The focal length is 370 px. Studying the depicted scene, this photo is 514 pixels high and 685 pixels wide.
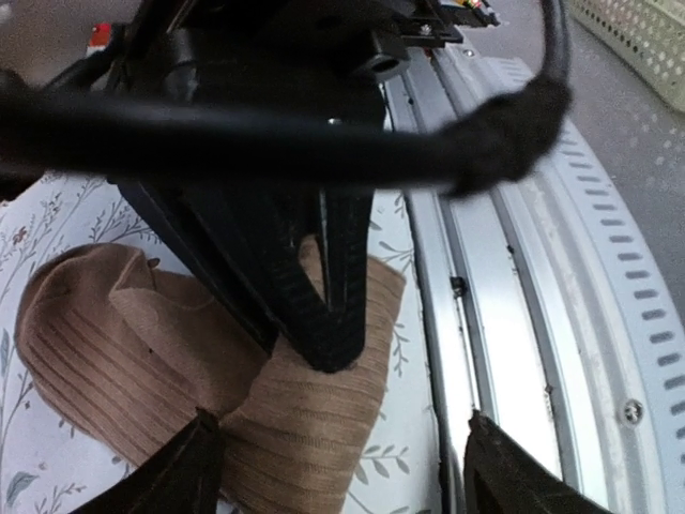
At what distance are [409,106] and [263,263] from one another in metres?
0.180

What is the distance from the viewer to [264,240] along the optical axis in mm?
77

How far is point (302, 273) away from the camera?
8.3 cm

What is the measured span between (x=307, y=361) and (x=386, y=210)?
0.310 ft

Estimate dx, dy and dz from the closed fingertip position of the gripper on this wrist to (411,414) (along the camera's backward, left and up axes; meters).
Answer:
(-0.020, -0.024, -0.003)

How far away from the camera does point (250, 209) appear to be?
0.245 ft

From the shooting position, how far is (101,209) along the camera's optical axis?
0.181 m

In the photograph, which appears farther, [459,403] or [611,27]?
[611,27]

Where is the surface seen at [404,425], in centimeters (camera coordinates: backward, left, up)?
(-11.1, -2.2, -5.8)

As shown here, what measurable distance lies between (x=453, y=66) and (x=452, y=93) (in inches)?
1.75

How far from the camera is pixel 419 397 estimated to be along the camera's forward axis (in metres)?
0.117

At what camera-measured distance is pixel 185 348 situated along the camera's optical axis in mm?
111

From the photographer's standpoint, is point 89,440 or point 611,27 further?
point 611,27

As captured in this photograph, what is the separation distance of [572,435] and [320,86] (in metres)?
0.140

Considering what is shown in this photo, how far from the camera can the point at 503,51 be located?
0.272m

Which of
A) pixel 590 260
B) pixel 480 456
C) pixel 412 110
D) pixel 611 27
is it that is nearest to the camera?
pixel 480 456

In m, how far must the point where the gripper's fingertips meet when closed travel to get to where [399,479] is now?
0.030

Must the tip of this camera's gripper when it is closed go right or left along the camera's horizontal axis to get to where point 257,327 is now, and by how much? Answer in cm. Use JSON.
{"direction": "left", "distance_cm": 2.3}

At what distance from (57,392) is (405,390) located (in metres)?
0.135

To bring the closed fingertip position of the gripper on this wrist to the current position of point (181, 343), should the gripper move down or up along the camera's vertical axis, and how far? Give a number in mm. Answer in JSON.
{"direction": "up", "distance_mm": 21}

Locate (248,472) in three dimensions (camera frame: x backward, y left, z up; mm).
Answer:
(-89, 26, -63)

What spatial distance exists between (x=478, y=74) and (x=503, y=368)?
221 millimetres

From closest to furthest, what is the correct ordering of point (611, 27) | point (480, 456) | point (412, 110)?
1. point (480, 456)
2. point (412, 110)
3. point (611, 27)

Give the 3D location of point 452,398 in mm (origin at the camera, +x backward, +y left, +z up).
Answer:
(-116, -39, -51)

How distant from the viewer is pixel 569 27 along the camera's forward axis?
33.8 centimetres

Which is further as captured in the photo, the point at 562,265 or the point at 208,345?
the point at 562,265

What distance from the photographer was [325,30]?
75 mm
